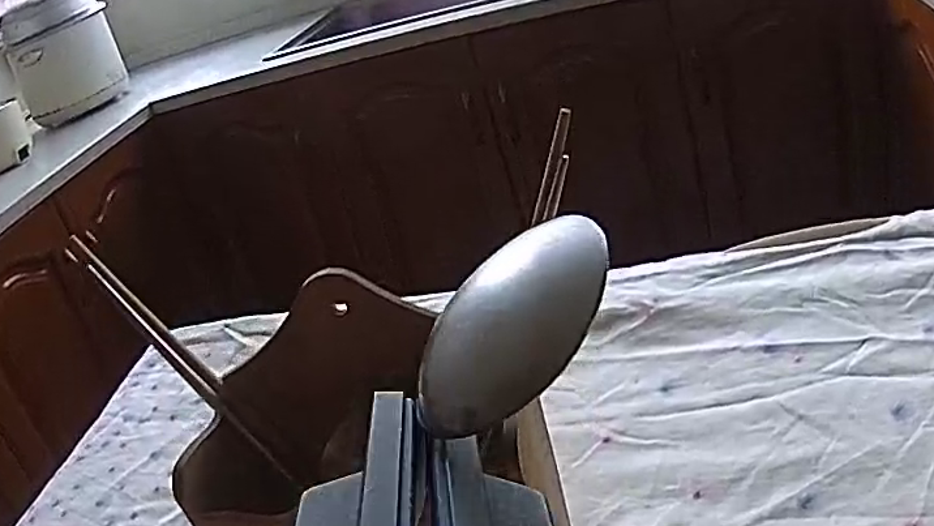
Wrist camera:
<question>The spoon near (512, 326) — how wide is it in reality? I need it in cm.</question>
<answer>About 1.8 centimetres.</answer>
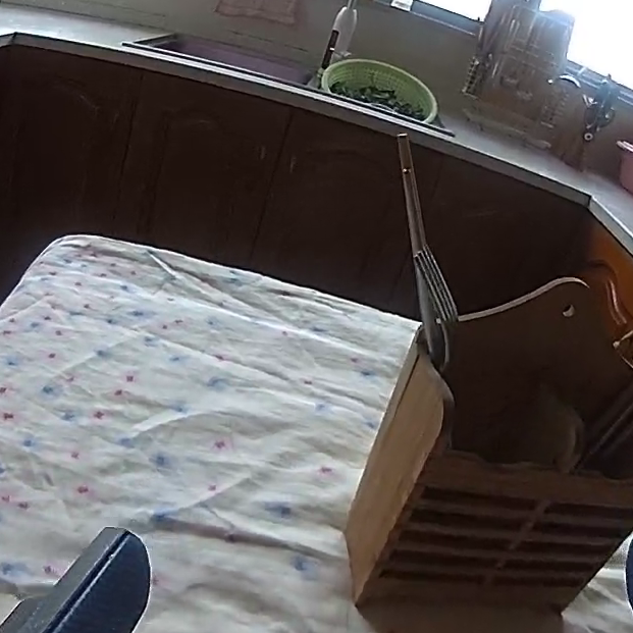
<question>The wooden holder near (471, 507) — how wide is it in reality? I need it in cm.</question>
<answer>About 17.1 centimetres.</answer>
